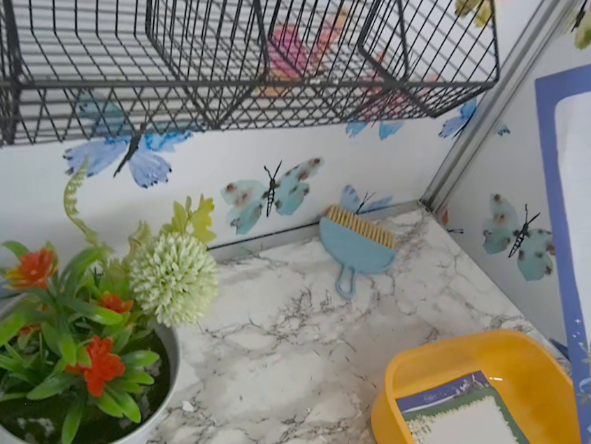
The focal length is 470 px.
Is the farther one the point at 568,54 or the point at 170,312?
the point at 568,54

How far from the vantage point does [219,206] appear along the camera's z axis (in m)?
0.558

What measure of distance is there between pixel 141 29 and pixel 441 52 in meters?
0.398

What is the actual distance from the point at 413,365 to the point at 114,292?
0.319 m

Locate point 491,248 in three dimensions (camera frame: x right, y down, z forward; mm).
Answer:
(323, 43, 784)

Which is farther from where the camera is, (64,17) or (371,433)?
(371,433)

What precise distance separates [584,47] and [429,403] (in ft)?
1.601

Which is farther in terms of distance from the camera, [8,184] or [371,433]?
[371,433]

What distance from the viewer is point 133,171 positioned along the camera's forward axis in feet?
1.515

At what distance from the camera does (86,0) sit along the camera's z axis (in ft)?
1.033

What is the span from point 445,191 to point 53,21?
2.165 ft

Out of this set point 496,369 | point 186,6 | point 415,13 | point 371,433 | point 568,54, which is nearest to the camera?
point 186,6

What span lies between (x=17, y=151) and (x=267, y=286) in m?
0.297

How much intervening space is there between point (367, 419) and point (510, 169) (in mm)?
445

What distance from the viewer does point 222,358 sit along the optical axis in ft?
1.572

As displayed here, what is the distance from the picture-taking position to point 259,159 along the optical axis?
0.548 metres

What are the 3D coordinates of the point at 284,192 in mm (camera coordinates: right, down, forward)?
(-15, -35, 613)

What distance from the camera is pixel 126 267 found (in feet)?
1.016

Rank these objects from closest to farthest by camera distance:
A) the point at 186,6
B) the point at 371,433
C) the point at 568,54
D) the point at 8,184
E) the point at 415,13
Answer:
the point at 186,6, the point at 8,184, the point at 371,433, the point at 415,13, the point at 568,54

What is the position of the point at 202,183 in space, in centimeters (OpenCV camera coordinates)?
(-10.4, -3.9, 52.3)

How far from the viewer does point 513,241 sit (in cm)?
75.4

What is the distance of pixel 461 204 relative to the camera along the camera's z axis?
810 millimetres

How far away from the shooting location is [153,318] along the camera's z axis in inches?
12.43
